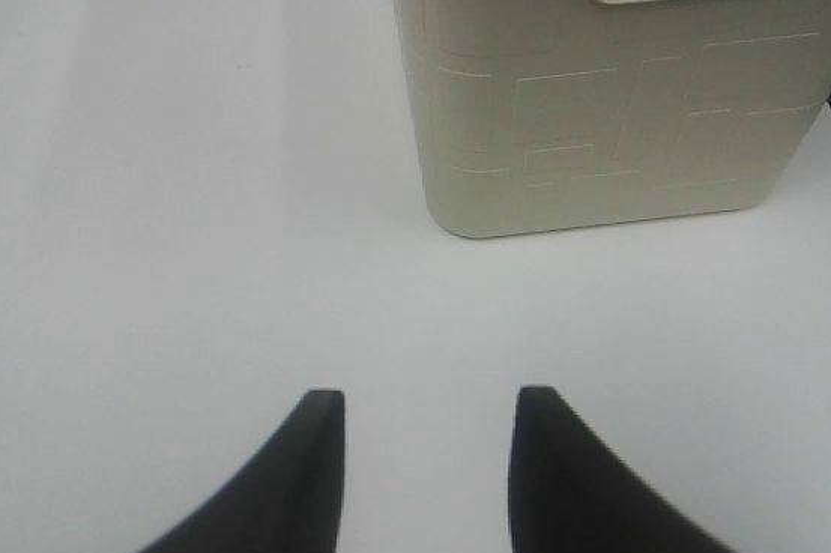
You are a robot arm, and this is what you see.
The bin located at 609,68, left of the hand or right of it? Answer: right
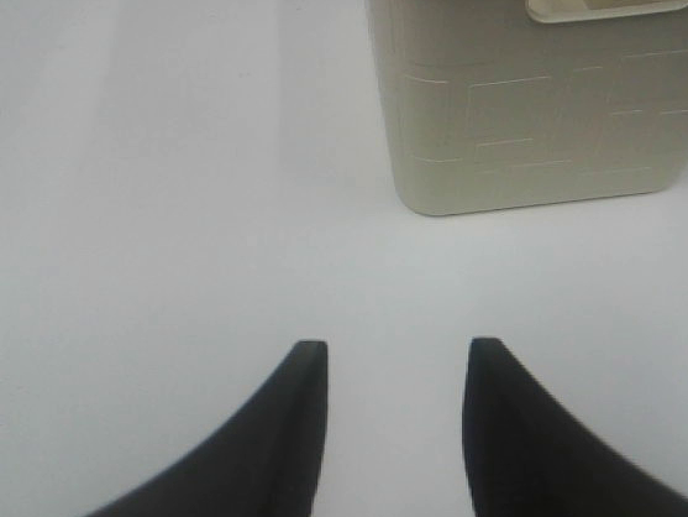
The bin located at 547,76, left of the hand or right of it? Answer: right
